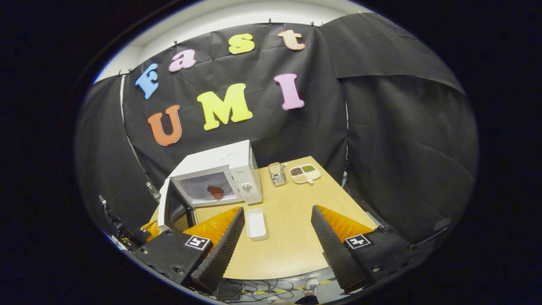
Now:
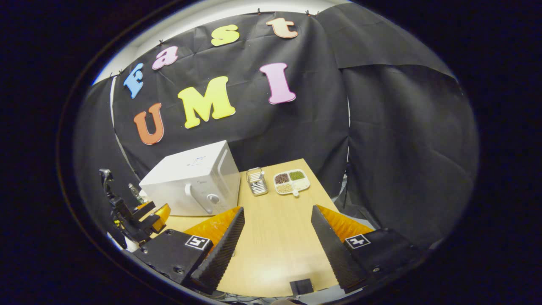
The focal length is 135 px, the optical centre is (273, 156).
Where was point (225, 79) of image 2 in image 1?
[243, 85]
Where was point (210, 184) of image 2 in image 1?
[247, 173]
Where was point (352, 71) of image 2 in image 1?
[350, 80]
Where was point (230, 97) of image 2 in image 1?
[248, 102]
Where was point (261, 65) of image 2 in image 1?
[275, 74]
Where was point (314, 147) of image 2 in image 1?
[319, 147]
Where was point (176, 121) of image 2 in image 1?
[195, 123]
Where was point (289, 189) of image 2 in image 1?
[304, 179]
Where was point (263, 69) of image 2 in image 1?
[277, 79]
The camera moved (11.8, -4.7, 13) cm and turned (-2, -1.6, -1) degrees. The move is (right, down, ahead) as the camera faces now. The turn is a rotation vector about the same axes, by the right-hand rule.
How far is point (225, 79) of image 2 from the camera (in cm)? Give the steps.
Match in image 1: (243, 85)
Lens distortion: too large to triangulate
Estimated depth: about 67.1 cm
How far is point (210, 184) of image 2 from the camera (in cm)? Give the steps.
Match in image 1: (247, 173)
Lens distortion: too large to triangulate
Estimated depth: about 40.0 cm
